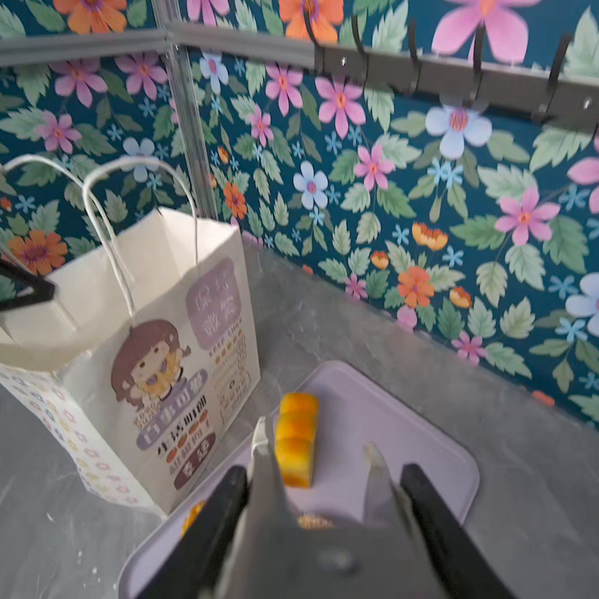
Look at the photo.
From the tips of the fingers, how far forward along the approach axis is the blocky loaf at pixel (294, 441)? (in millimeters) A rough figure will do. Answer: About 223 mm
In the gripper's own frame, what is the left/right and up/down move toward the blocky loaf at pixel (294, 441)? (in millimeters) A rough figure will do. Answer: Left 27 mm and down 241 mm
